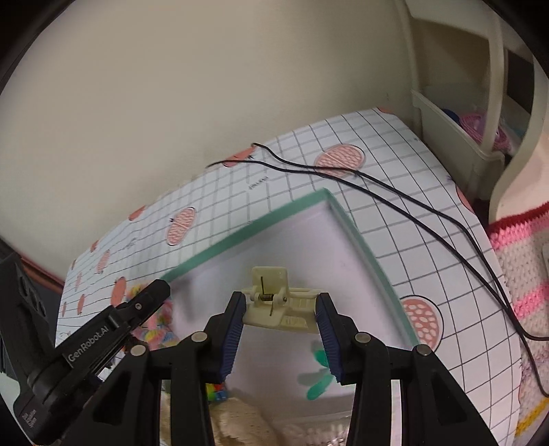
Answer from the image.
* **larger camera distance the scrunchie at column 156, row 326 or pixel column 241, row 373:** The scrunchie at column 156, row 326
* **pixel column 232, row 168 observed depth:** 33.2 cm
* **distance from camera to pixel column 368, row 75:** 26.4 cm
